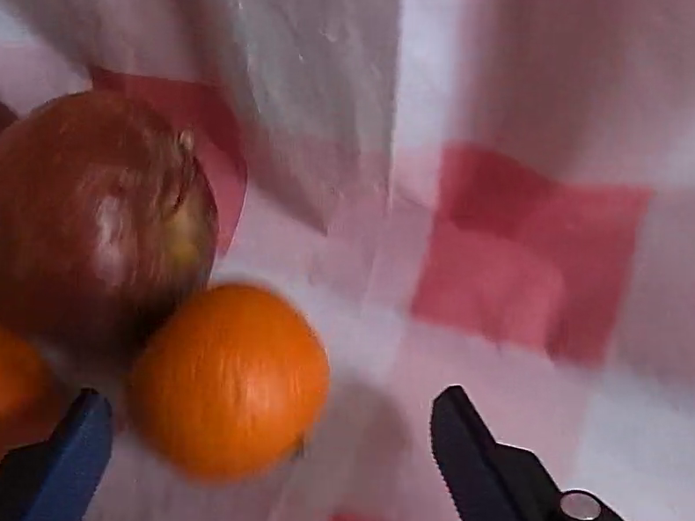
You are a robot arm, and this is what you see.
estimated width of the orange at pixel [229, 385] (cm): 3.6
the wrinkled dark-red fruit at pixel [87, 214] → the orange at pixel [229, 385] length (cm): 4.3
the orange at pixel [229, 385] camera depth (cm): 9.7
